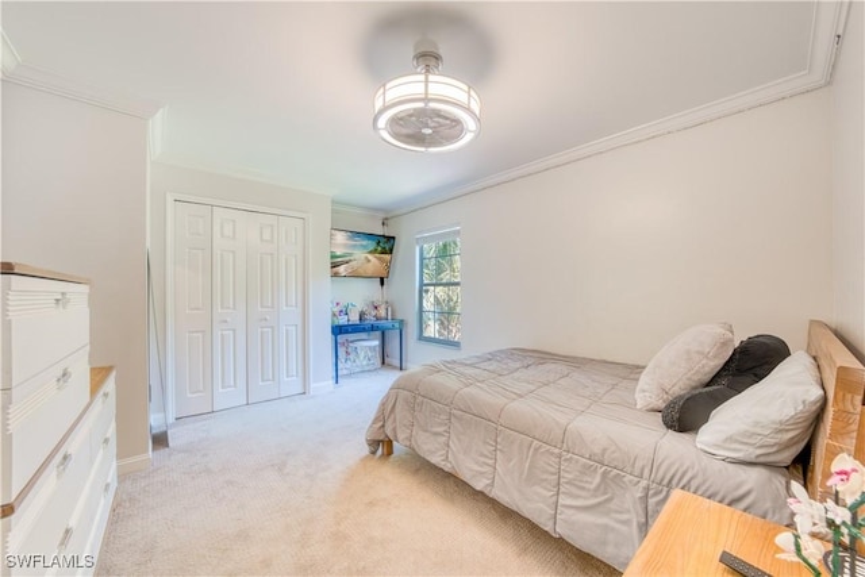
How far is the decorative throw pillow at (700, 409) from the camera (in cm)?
143.8
